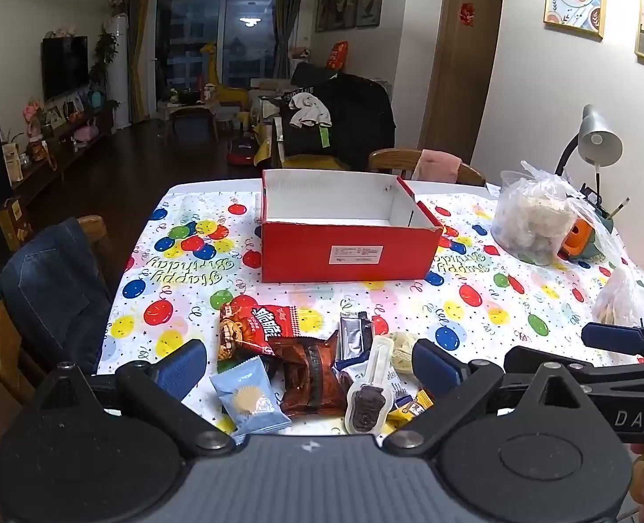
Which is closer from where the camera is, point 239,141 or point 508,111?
point 508,111

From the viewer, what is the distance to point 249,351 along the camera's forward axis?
14.70 inches

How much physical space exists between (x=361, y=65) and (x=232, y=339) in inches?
116.45

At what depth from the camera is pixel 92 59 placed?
9.574 ft

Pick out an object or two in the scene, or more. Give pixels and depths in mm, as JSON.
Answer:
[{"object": "dark red-brown crinkled packet", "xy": [309, 378], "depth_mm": 326}, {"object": "silver-and-dark sachet", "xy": [356, 334], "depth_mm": 422}, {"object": "dark chocolate filling", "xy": [369, 404], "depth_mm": 332}, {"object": "open red cardboard box", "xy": [349, 252], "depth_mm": 498}, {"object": "balloon-print birthday tablecloth", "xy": [482, 309], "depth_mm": 512}, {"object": "pale blue wrapped biscuit", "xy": [249, 400], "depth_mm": 309}]

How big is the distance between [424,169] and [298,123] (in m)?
1.179

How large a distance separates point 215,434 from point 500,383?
0.081 m

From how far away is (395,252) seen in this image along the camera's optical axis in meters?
0.511

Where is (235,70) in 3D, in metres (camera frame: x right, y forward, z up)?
(-1.268, 4.233, 2.852)

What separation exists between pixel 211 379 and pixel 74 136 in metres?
3.744

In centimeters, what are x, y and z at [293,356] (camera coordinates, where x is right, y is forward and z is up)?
(-3.0, 34.3, -10.2)

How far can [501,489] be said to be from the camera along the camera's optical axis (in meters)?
0.041

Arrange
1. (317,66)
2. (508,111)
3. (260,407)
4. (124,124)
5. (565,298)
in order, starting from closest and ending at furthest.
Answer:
(260,407)
(565,298)
(508,111)
(317,66)
(124,124)

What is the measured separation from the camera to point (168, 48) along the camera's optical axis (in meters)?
3.752

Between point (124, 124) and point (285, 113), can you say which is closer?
point (285, 113)

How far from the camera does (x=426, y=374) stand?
12.3cm

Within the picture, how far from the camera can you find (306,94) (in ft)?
6.916

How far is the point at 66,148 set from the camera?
2.396 metres
